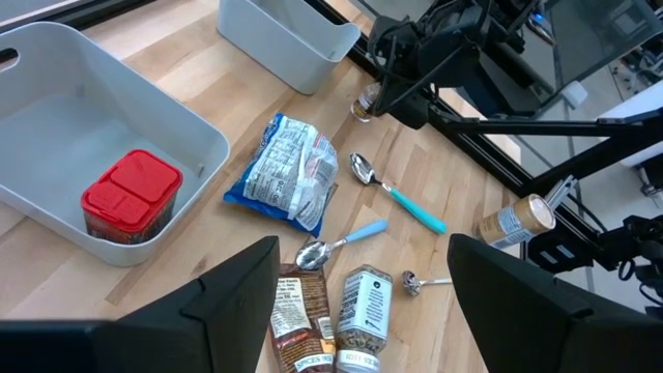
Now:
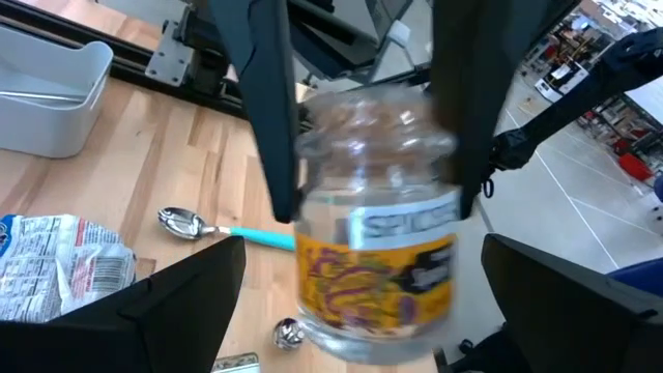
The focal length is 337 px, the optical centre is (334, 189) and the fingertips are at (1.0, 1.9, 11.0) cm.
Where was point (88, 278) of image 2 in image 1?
[313, 170]
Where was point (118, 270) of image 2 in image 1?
[328, 174]
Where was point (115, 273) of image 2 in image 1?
[327, 174]
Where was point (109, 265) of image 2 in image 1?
[326, 168]
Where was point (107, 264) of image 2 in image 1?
[325, 166]
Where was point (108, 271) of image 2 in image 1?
[324, 171]
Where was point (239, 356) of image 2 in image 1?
[381, 272]
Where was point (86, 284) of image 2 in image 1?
[312, 173]
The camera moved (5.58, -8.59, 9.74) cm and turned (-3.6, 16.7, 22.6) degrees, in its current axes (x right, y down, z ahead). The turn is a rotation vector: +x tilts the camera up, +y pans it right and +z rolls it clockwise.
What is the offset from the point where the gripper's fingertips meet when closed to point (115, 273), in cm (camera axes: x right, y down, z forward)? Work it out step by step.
In image 1: (327, 174)
Lens distortion: small
Without the rotation = (327, 174) rotated by (3.6, -16.7, -22.6) degrees = (218, 176)
Shift in x = 218 - 115 = 103 px
Pixels from centre = 218 - 334 = -116 px
Depth = (focal length * move right - pixels from centre * move ahead) / shift = (337 * 5.58 - (-116) * 9.74) / 103 = (1880.46 - (-1129.84)) / 103 = 3010.3 / 103 = 29.2 cm
Right of the camera: about -19.2 cm
Down from the camera: about 7.3 cm
Offset = (right, down, depth) - fingertips = (-19.2, 7.3, 29.2) - (1.0, 1.9, 11.0) = (-20.2, 5.4, 18.2) cm
Between the fingers? no
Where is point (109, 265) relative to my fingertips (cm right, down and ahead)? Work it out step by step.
In image 1: (326, 168)
Lens distortion: small
Without the rotation = (326, 168) rotated by (3.6, -16.7, -22.6) degrees = (214, 170)
Shift in x = 214 - 109 = 105 px
Pixels from centre = 214 - 334 = -120 px
Depth = (focal length * move right - pixels from centre * move ahead) / shift = (337 * 5.58 - (-120) * 9.74) / 105 = (1880.46 - (-1168.8)) / 105 = 3049.26 / 105 = 29.0 cm
Right of the camera: about -19.6 cm
Down from the camera: about 6.6 cm
Offset = (right, down, depth) - fingertips = (-19.6, 6.6, 29.0) - (1.0, 1.9, 11.0) = (-20.6, 4.7, 18.0) cm
Between the fingers? no
